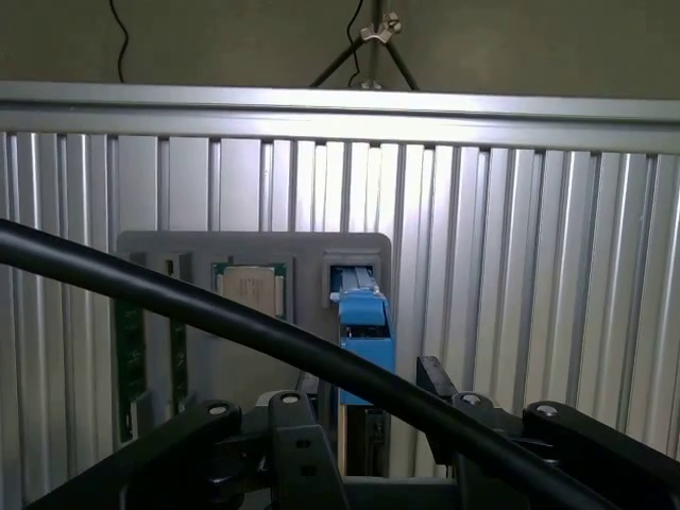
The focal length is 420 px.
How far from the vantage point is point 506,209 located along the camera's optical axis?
0.308 meters

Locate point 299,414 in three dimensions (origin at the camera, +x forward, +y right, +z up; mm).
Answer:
(101, -10, -38)

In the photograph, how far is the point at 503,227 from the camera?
0.309 meters

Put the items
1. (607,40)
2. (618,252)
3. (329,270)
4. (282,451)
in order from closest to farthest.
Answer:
(282,451), (329,270), (618,252), (607,40)

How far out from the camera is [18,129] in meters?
0.315

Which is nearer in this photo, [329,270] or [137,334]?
[329,270]

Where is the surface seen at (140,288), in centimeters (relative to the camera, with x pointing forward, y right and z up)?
(7.0, -3.3, -0.5)

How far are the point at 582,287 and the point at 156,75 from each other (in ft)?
3.869

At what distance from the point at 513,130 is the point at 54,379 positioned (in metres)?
0.406

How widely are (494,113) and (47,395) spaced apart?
0.412m

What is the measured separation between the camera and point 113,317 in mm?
328

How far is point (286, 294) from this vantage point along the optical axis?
301 mm

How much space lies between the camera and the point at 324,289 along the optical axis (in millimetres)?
288

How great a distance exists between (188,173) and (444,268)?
0.204 meters

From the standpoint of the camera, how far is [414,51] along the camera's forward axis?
1.120m

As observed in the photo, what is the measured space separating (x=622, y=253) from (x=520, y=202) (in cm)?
8.6

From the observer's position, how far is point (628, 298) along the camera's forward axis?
310 millimetres

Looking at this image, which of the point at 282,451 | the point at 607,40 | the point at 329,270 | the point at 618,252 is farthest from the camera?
the point at 607,40

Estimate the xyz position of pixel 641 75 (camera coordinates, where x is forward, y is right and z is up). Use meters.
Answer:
(1.111, 0.810, 0.494)

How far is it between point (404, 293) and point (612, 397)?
0.180 m

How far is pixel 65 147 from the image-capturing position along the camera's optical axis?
0.316 meters

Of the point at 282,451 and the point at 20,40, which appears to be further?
the point at 20,40

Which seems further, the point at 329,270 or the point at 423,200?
the point at 423,200
